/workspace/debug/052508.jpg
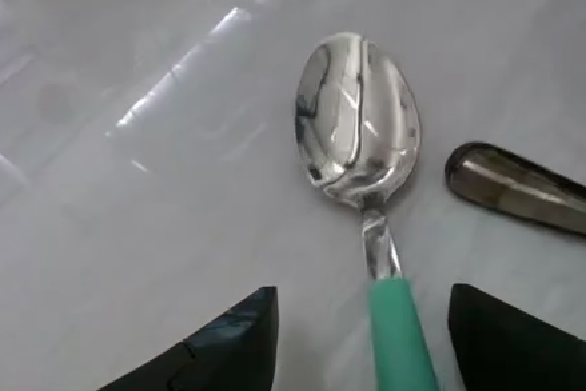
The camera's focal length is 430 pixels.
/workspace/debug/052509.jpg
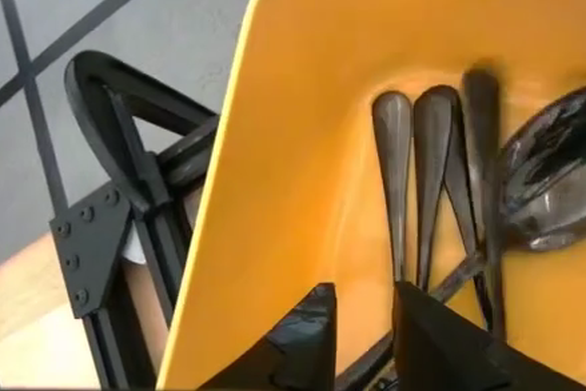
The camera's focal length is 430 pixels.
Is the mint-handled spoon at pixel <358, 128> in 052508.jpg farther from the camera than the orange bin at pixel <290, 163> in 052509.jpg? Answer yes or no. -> no
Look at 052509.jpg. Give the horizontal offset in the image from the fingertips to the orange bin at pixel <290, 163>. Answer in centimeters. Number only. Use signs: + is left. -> 2.1
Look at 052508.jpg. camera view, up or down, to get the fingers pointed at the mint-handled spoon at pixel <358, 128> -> up
